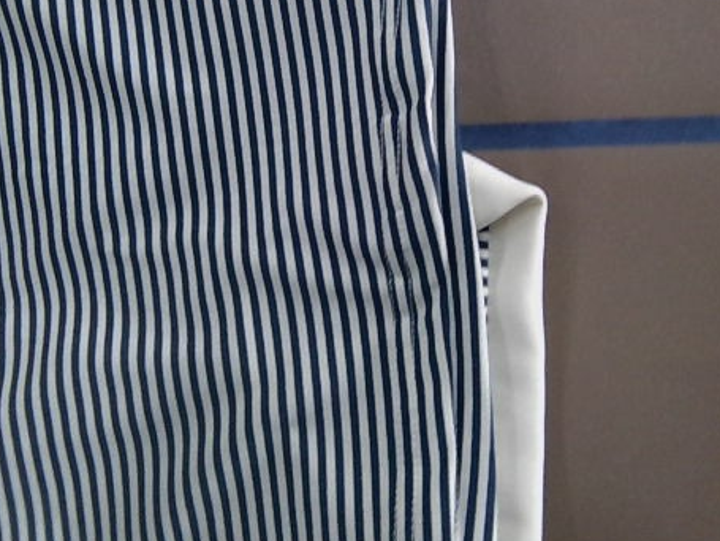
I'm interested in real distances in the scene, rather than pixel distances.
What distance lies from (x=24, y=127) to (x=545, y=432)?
0.222 m

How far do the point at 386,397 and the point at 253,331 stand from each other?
53mm

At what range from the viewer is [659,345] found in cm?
26.2

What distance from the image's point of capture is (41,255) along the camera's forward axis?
27.1 centimetres

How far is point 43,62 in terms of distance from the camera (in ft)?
0.871

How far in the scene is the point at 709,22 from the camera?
259 millimetres

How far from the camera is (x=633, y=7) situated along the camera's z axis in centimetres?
26.0

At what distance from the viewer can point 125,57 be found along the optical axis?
10.35 inches

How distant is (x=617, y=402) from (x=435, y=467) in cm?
6.8

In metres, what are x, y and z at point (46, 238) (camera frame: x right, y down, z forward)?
(-0.118, -0.012, 0.271)

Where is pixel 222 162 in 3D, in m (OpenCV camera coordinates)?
(-0.050, -0.040, 0.264)

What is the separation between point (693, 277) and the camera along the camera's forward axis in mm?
261

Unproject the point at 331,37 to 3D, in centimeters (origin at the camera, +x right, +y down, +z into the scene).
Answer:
(-1.0, -8.3, 25.6)

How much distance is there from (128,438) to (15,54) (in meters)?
0.150

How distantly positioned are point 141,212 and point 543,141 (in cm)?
14.8

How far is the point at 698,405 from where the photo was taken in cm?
26.2

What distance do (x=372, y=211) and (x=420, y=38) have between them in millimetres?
62

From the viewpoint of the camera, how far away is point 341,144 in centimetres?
25.7
